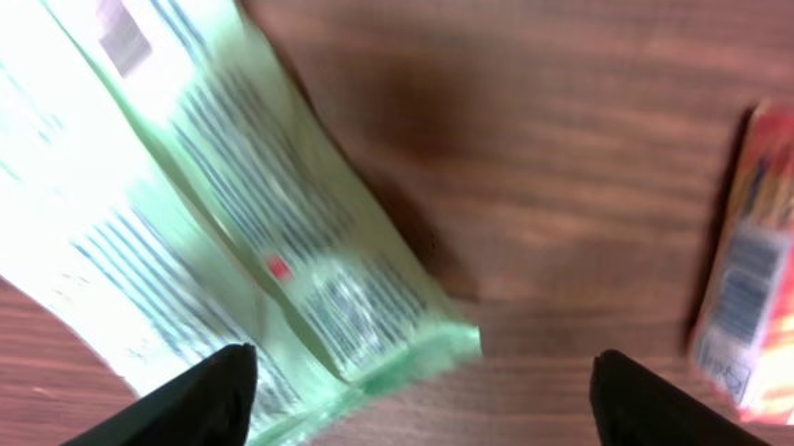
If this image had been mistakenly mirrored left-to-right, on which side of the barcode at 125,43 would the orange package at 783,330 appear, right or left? left
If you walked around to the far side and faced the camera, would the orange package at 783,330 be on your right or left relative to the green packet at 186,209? left
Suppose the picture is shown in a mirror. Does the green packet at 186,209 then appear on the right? yes
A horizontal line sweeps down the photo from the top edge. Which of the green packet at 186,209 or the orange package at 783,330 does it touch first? the green packet
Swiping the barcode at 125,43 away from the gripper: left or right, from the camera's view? left
